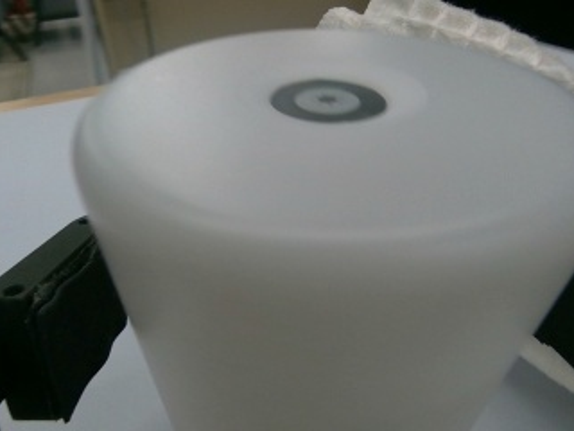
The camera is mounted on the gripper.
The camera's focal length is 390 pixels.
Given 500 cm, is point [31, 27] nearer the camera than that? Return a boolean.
True
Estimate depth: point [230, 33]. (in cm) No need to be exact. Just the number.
160
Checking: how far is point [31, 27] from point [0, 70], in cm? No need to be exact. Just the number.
114
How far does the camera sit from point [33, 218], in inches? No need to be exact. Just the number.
9
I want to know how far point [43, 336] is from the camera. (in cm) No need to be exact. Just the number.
6
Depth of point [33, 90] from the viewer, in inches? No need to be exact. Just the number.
90
